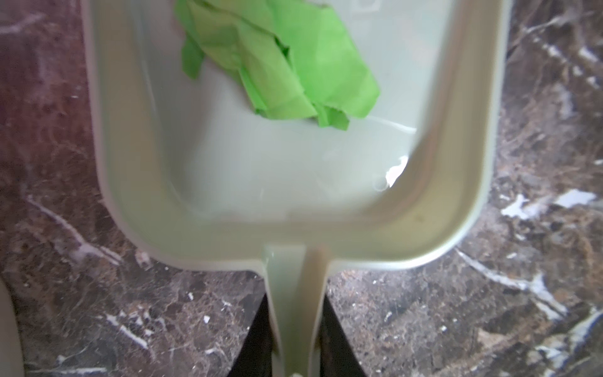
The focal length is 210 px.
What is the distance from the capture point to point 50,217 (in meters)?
0.142

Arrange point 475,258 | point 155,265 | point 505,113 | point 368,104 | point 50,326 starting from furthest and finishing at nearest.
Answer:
point 50,326 > point 155,265 > point 475,258 > point 505,113 > point 368,104

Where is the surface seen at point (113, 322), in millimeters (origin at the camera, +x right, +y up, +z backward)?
(-140, -101, -163)

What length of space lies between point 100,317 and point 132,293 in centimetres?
4.2

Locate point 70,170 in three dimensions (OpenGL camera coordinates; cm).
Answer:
(-13.9, 0.7, -13.0)

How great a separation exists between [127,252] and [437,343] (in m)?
0.210

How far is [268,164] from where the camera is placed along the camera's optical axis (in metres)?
0.090

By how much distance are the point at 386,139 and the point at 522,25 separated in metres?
0.071

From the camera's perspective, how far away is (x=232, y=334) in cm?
15.2

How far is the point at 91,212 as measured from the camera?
5.41 inches

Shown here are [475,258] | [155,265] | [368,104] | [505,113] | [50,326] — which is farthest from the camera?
[50,326]

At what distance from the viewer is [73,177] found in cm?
13.2

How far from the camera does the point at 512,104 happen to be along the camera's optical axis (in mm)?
94

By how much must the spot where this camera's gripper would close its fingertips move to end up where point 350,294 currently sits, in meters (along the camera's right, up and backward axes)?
(0.035, -0.014, -0.037)

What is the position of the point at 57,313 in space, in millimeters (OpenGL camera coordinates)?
(-189, -98, -168)

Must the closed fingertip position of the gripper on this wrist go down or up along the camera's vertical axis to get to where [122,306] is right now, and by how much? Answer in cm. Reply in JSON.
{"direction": "down", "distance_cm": 3.5}

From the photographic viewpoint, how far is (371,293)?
13.0cm

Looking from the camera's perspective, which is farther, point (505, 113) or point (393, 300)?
point (393, 300)

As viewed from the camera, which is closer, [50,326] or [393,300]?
[393,300]

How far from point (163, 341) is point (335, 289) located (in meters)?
0.140

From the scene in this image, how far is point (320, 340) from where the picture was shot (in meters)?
0.073

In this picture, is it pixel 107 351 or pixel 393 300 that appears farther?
pixel 107 351

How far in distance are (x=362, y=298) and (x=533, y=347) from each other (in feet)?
0.342

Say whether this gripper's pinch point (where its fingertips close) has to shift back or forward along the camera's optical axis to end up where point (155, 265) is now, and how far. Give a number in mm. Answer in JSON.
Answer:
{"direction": "forward", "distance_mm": 49}

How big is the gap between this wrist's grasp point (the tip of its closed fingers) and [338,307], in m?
0.055

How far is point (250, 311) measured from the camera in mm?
144

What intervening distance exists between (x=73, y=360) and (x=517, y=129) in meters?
0.348
